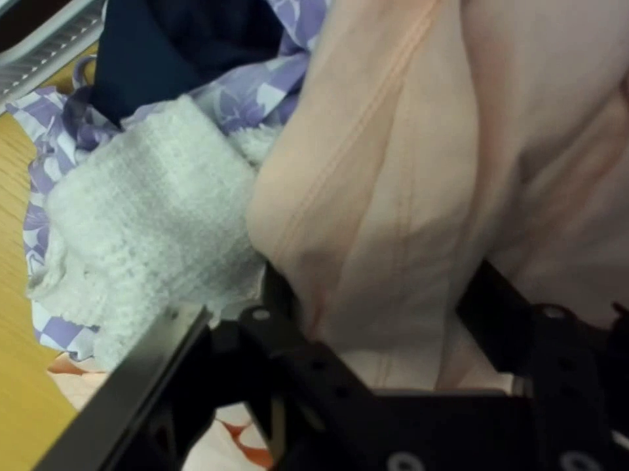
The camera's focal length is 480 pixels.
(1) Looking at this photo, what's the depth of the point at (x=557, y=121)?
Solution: 5.4 in.
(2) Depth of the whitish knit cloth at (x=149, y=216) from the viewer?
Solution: 6.0 in.
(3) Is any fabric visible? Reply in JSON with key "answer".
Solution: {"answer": "yes"}
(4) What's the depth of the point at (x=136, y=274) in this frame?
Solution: 5.9 in.
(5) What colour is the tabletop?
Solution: The tabletop is yellowish.
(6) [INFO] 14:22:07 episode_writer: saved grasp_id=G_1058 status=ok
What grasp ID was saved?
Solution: The saved grasp ID is G_1058.
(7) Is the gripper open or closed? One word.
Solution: Open
